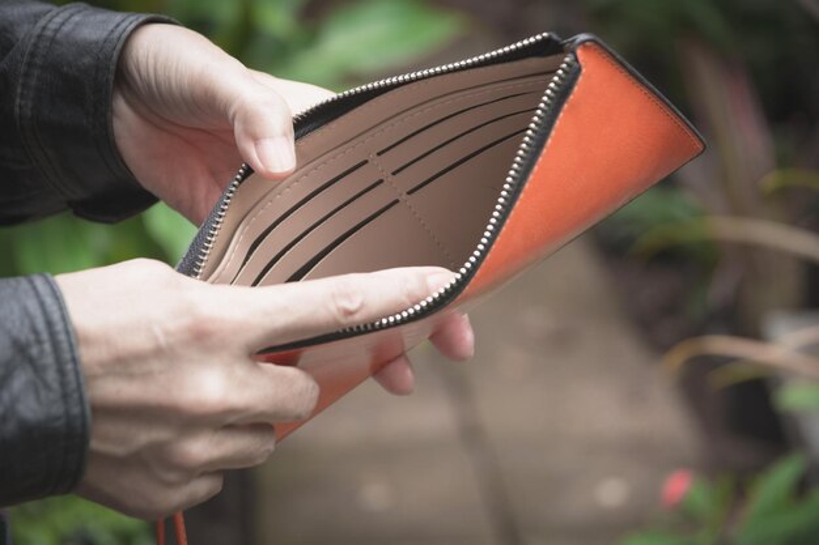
(1) Along the viewing direction, how far away is the leather wallet at x=442, y=186? Tell me briefly.
Solution: From where the picture was taken, the leather wallet at x=442, y=186 is about 70.7 cm away.
(2) What is the length of the leather wallet at x=442, y=186 at its widest or tallest, whichever is longer? Tell me briefly.
Solution: Along its longest axis, the leather wallet at x=442, y=186 measures 19.0 cm.
